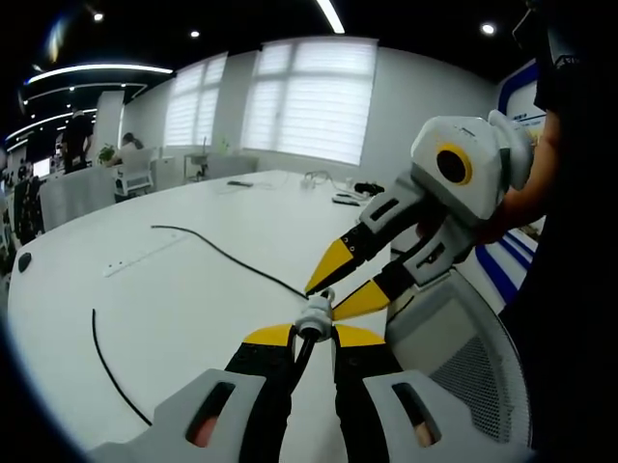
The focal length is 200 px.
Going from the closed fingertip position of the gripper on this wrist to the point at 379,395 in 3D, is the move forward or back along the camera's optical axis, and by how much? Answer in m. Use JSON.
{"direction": "back", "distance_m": 0.067}

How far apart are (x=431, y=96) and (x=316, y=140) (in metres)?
1.556

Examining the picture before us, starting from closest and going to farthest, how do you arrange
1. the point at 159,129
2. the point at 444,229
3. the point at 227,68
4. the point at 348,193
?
the point at 444,229 → the point at 348,193 → the point at 227,68 → the point at 159,129

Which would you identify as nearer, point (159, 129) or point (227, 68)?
point (227, 68)

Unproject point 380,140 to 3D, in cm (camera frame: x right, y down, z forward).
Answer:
(78.6, -106.8, 207.7)

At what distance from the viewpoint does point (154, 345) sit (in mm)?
209

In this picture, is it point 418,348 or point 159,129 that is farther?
point 159,129

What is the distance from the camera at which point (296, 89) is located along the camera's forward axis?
224.1 cm

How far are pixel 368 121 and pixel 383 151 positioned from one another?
41.2 cm

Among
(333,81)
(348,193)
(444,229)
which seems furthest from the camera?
(333,81)

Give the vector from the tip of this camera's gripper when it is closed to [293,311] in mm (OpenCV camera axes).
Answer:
(-39, 87, 246)

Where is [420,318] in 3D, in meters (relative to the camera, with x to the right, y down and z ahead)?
(0.189, 0.149, 0.298)

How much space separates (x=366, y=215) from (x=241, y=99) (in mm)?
3355

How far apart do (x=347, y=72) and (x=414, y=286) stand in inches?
108.90

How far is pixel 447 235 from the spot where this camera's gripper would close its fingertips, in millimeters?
114

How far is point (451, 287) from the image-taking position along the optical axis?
10.28 inches

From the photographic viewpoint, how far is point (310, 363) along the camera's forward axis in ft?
0.858

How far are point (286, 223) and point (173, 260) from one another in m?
0.432

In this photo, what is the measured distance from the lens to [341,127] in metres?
2.231

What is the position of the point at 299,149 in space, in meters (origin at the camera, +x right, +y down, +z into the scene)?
(-0.163, -1.091, 2.513)

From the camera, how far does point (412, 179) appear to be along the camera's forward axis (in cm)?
15.6

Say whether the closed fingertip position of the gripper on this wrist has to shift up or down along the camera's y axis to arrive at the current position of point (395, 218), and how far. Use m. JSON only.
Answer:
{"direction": "up", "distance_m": 0.070}

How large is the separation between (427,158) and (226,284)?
40.9 centimetres

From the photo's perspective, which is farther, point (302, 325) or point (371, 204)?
point (371, 204)

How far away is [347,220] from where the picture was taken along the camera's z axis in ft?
2.988

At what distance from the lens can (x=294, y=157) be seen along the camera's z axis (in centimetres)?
254.1

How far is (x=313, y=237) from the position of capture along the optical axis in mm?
681
